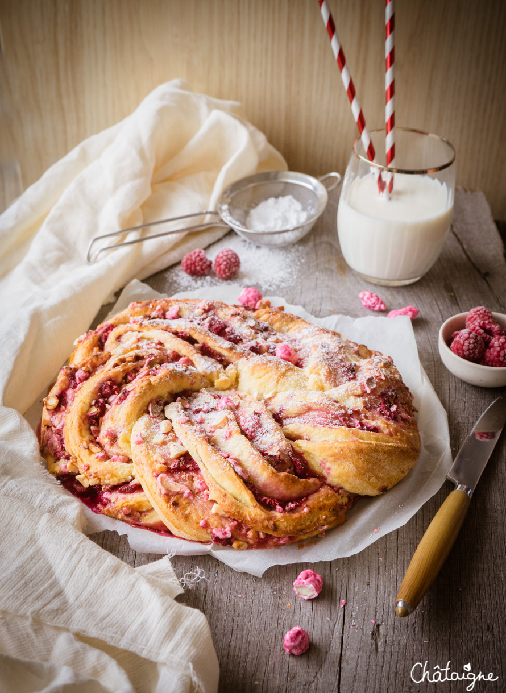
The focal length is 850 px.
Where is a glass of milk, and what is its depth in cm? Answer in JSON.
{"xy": [400, 212], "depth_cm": 61.5}
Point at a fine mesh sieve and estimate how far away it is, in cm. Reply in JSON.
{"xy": [242, 206], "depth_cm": 72.2}
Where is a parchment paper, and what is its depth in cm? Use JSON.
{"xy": [364, 509], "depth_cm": 49.3}
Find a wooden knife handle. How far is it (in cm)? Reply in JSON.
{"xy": [432, 551], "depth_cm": 45.3}
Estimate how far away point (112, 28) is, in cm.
73.3
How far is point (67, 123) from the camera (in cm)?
80.0
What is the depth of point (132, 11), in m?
0.721
